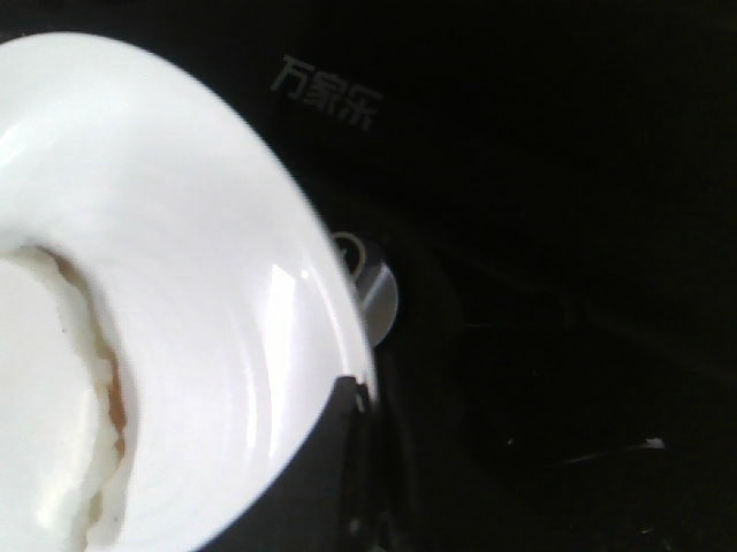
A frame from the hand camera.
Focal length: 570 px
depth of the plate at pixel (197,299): 5.7 in
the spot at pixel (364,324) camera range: 4.7 in
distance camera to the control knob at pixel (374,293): 7.5 in
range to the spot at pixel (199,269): 5.7 in
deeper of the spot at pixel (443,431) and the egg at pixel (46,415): the egg at pixel (46,415)
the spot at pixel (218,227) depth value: 5.4 in
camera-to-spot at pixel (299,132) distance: 8.5 in
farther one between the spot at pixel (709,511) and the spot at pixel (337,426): the spot at pixel (709,511)
